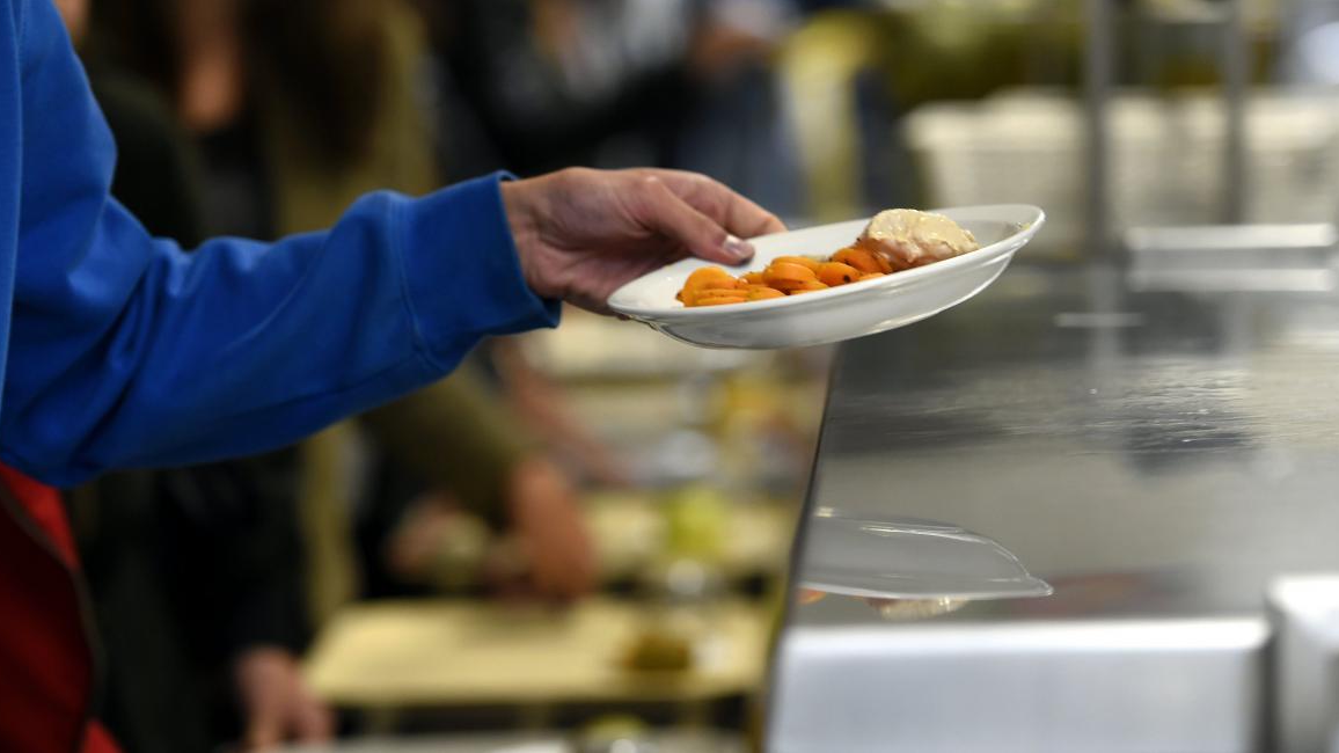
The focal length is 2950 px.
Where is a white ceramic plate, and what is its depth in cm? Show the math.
Pixel: (832, 301)
Edges: (613, 308), (1033, 235)
Apparent span = sqrt((1033 - 613)^2 + (308 - 235)^2) = 426 px
Actual span ≈ 22.5 cm
Distance from the camera = focal length * actual span / apparent span = 2950 * 22.5 / 426 = 155.8 cm
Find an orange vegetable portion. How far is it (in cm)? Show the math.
Pixel: (783, 277)
Edges: (675, 294), (890, 262)
Apparent span = sqrt((890 - 675)^2 + (294 - 262)^2) = 217 px
Actual span ≈ 11.7 cm
Distance from the camera = focal length * actual span / apparent span = 2950 * 11.7 / 217 = 159.1 cm
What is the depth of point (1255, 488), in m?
1.453
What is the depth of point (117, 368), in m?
1.813
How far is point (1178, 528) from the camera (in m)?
1.412
